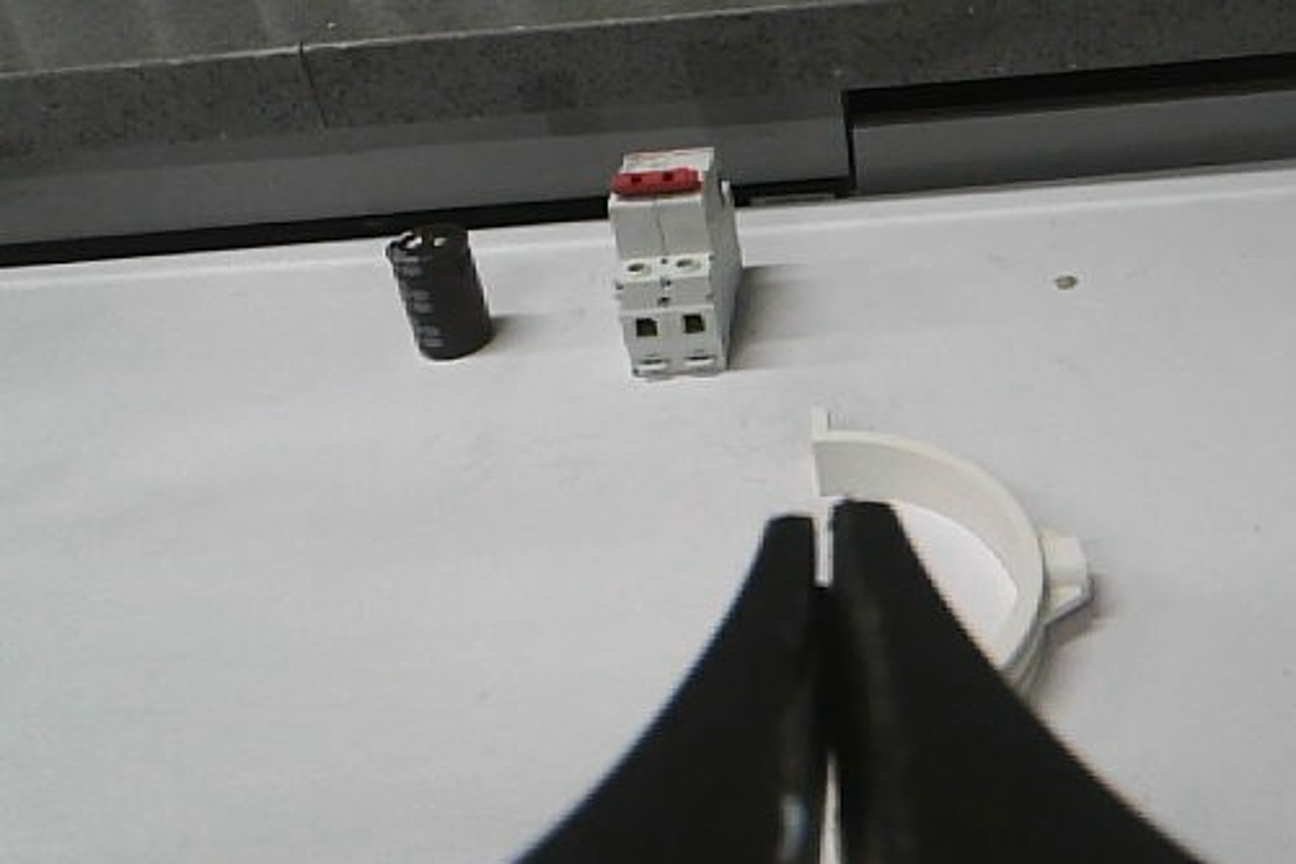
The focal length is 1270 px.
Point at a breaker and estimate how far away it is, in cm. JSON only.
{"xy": [668, 197], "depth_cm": 45.6}
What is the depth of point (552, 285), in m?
0.545
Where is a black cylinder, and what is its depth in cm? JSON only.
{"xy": [433, 265], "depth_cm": 48.4}
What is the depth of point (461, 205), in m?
0.601
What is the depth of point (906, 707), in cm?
8.0
